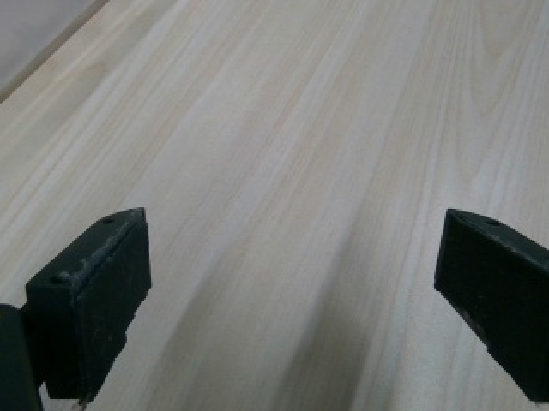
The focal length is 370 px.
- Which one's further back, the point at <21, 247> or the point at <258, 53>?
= point at <258, 53>
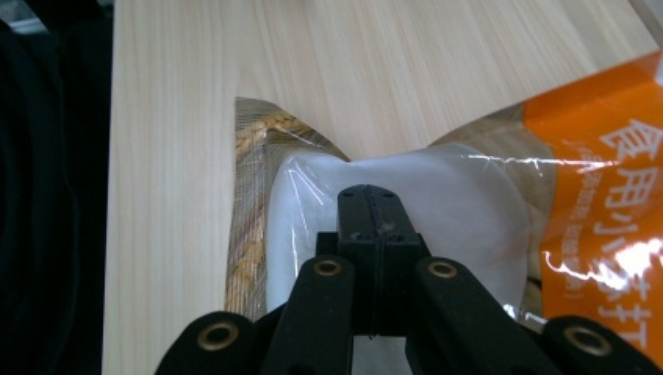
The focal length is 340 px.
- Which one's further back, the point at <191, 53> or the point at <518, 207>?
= point at <191, 53>
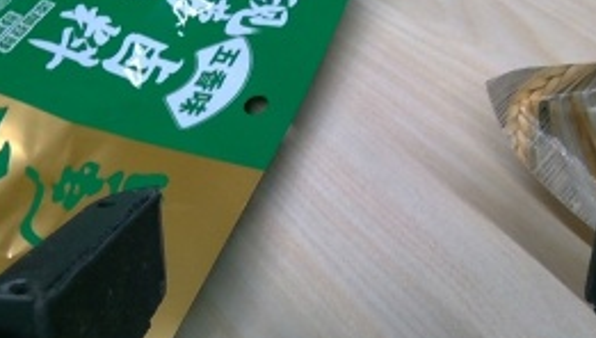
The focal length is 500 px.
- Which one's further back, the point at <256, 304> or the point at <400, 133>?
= point at <400, 133>
